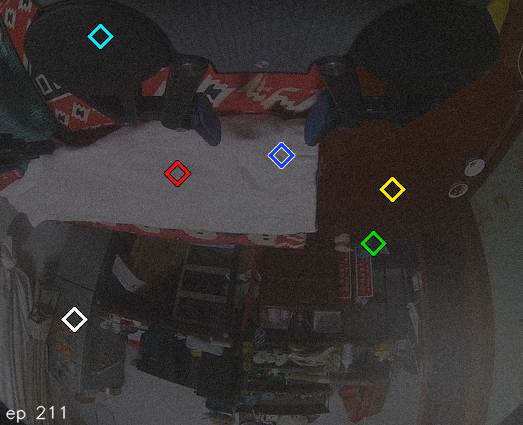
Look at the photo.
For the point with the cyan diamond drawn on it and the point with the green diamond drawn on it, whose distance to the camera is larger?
the point with the green diamond drawn on it
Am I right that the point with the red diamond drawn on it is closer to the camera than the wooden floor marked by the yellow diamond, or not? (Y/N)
Y
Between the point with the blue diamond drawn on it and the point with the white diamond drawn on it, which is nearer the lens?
the point with the blue diamond drawn on it
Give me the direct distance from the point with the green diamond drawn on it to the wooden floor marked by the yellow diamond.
0.675 metres
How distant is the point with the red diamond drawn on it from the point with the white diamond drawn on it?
1.746 metres
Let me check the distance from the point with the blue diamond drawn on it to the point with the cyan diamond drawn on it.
0.169 metres
